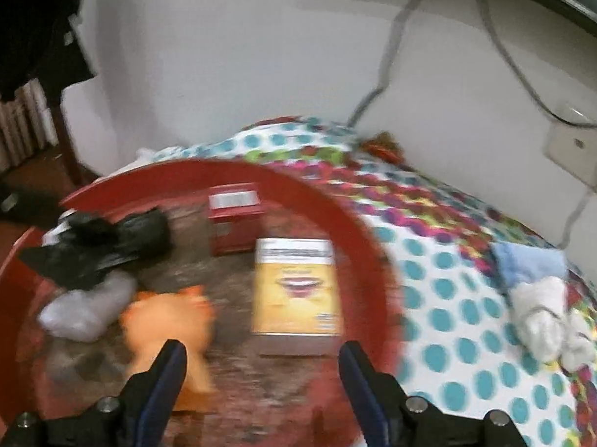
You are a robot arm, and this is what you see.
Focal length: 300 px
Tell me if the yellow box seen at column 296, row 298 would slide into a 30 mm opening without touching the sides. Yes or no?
No.

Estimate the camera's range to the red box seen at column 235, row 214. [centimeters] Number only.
23.3

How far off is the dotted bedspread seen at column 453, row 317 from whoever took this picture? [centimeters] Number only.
21.7

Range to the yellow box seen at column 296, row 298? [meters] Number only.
0.194

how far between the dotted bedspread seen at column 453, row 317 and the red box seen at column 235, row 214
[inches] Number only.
8.0

